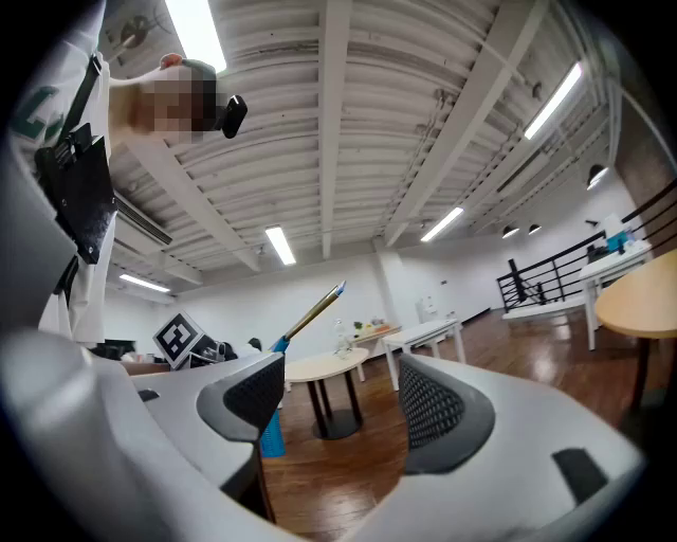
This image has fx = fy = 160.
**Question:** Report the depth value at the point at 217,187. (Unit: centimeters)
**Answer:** Looks like 153.0 centimeters.

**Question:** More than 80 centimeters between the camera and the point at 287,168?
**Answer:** yes

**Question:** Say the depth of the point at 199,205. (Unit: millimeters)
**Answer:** 1465 millimeters or so.

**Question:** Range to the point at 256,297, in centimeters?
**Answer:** It's about 318.8 centimeters away.

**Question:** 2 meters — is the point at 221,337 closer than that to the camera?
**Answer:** no

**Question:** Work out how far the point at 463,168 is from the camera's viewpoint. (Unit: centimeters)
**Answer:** I'd estimate 178.5 centimeters.

